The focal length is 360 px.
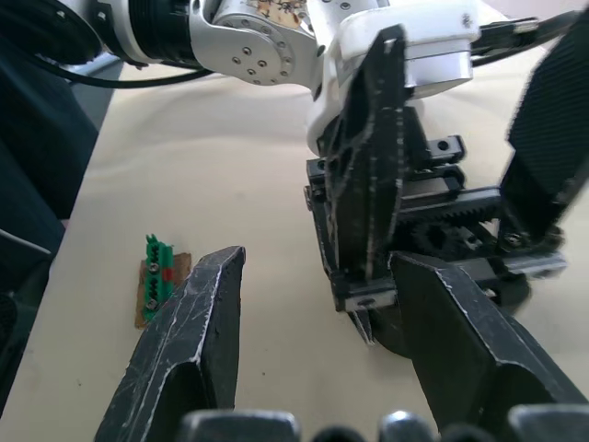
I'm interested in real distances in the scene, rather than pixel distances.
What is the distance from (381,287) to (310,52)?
15.0 centimetres

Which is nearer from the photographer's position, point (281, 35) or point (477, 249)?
point (477, 249)

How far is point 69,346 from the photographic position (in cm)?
17.1

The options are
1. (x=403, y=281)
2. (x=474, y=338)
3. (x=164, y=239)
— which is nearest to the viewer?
(x=474, y=338)

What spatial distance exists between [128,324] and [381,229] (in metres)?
0.143

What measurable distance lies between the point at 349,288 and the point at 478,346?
54 millimetres

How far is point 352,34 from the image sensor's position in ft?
0.370

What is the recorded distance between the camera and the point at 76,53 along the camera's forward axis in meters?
0.235

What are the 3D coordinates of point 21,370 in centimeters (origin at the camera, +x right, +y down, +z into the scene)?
(-12.6, 7.2, 16.4)

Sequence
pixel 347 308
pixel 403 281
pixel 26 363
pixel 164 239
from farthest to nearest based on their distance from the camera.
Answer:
pixel 164 239, pixel 26 363, pixel 347 308, pixel 403 281

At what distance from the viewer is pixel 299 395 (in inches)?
5.75

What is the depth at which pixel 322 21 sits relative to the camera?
0.192 m

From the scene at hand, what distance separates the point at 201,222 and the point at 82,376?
9.9cm

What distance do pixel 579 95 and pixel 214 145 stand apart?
230 millimetres

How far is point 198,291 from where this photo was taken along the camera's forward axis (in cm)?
7.0

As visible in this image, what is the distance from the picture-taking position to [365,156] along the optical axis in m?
0.081

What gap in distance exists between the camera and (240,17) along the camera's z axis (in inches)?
7.83

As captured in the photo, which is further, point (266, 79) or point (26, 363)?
point (266, 79)

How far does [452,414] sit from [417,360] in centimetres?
1.6

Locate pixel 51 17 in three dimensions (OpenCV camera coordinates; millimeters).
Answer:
(-145, -120, 214)

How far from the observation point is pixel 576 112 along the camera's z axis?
82 millimetres

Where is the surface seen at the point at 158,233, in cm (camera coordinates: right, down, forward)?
(-8.1, 1.0, 21.7)

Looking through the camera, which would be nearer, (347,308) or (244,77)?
(347,308)
